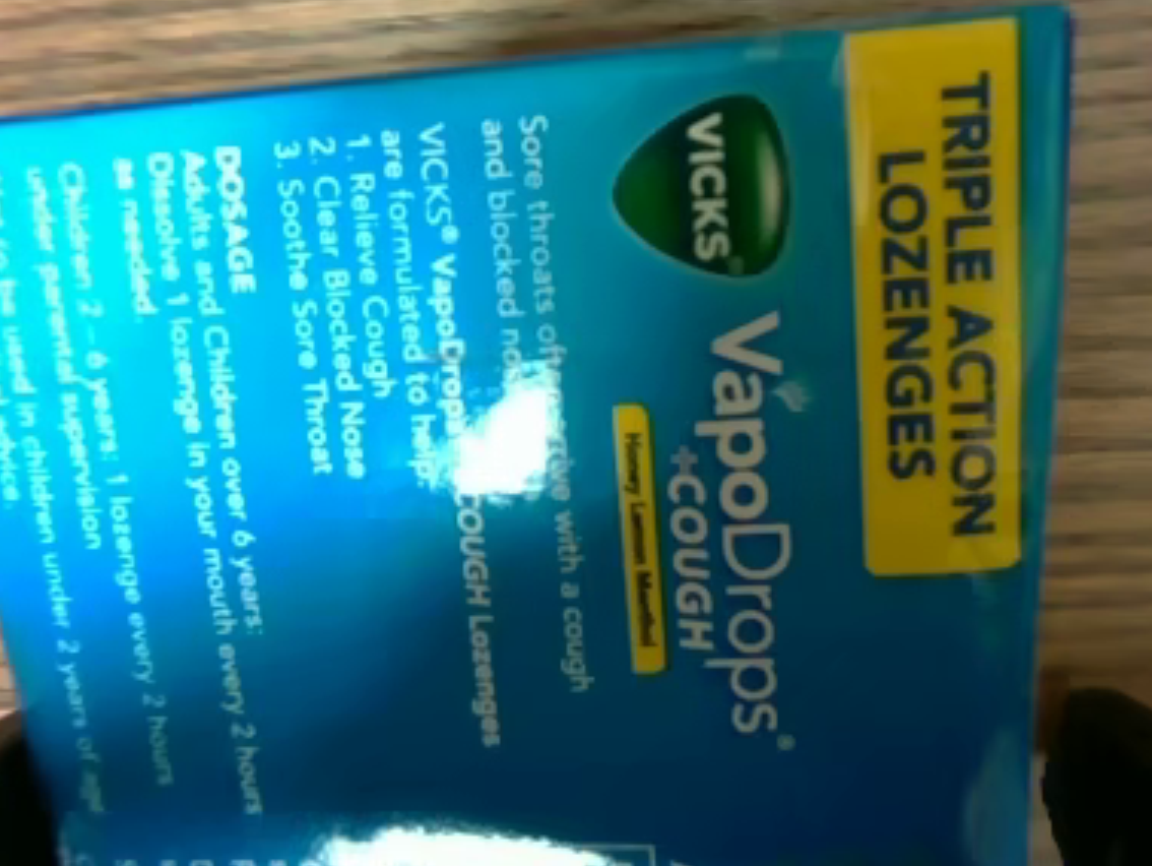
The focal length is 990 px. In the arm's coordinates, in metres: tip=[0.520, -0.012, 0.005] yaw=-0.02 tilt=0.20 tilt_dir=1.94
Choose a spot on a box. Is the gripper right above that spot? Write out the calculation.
Box: pixel (498, 382)
Going straight down, the gripper lands at: (571, 743)
Offset right in the image ≈ -0.004 m
Offset up in the image ≈ 0.041 m
Image right, in the arm's axes = (cos(yaw), sin(yaw)) = (cos(-0.02), sin(-0.02)) = (1.000, -0.020)
Image up, in the arm's axes = (-sin(yaw), cos(yaw)) = (0.020, 1.000)
Move = offset right × image right + offset up × image up = -0.004 × (1.000, -0.020) + 0.041 × (0.020, 1.000) = (-0.003, 0.041) m
Goal = tip + move = (0.520, -0.012) + (-0.003, 0.041) = (0.517, 0.029) m
Distance to move = √((-0.003)² + 0.041²) = 0.041 m
Lined up (within 0.02 m)? 0.041 ≥ 0.02, so no
